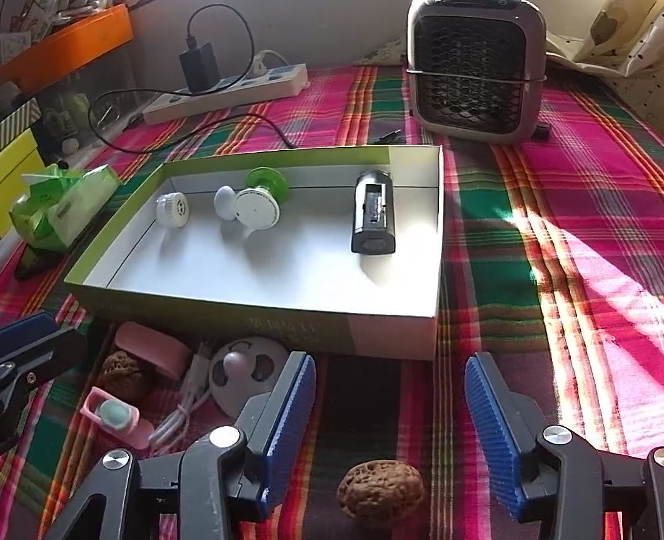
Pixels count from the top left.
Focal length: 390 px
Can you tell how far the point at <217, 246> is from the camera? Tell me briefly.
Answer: In camera coordinates, the point at <217, 246> has a depth of 269 millimetres.
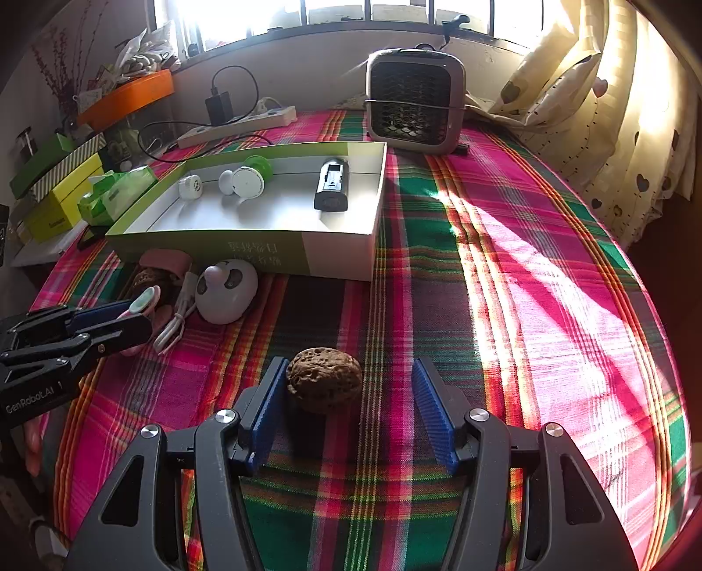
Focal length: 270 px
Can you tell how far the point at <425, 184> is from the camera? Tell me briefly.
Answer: In camera coordinates, the point at <425, 184> has a depth of 240 millimetres.
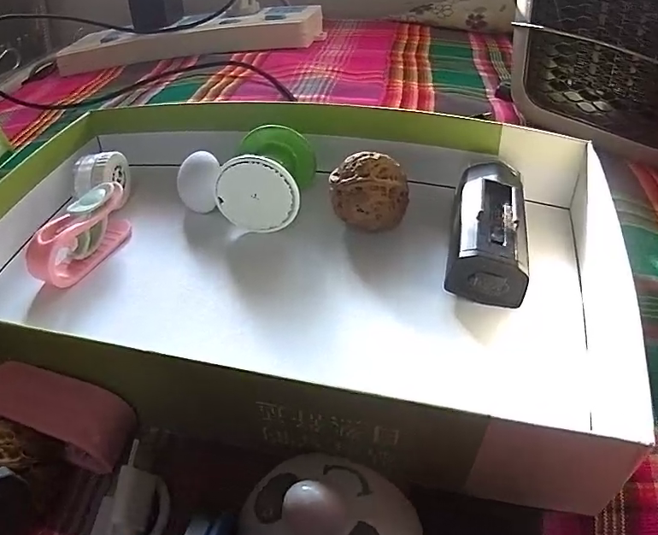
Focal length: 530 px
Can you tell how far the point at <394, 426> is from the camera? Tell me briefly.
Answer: In camera coordinates, the point at <394, 426> has a depth of 105 millimetres.
